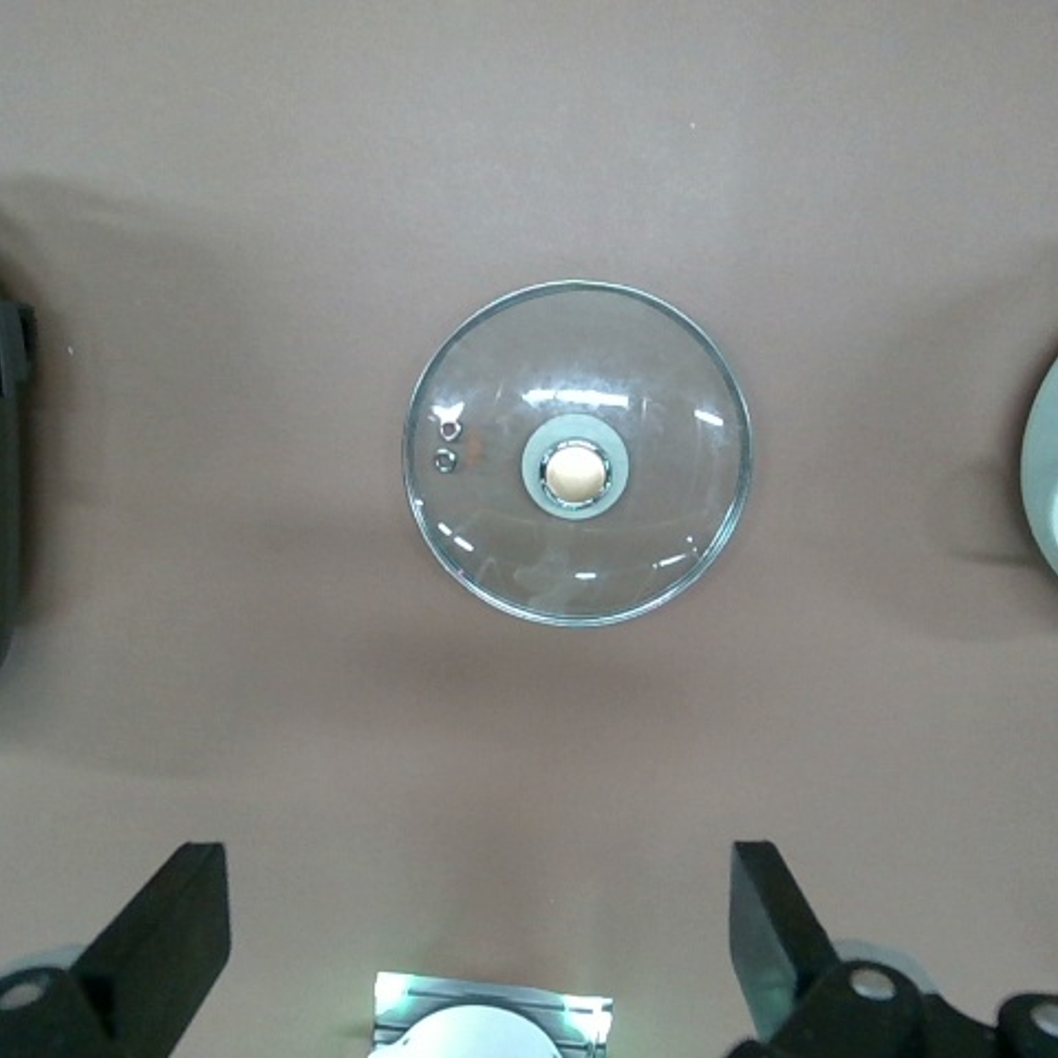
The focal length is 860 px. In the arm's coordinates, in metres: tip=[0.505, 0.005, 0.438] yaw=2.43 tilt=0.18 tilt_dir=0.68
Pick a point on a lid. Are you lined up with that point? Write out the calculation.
Lid: pixel (576, 452)
Where the gripper would land: (540, 464)
Offset right in the image ≈ 0.023 m
Offset up in the image ≈ 0.010 m
Image right, in the arm's axes = (cos(yaw), sin(yaw)) = (cos(2.43), sin(2.43)) = (-0.757, 0.653)
Image up, in the arm's axes = (-sin(yaw), cos(yaw)) = (-0.653, -0.757)
Move = offset right · image right + offset up · image up = 0.023 · (-0.757, 0.653) + 0.010 · (-0.653, -0.757) = (-0.024, 0.007) m
New position = tip + move = (0.505, 0.005) + (-0.024, 0.007) = (0.481, 0.012) m
Distance to move = √((-0.024)² + 0.007²) = 0.025 m
Lined up (within 0.02 m)? 0.025 ≥ 0.02, so no
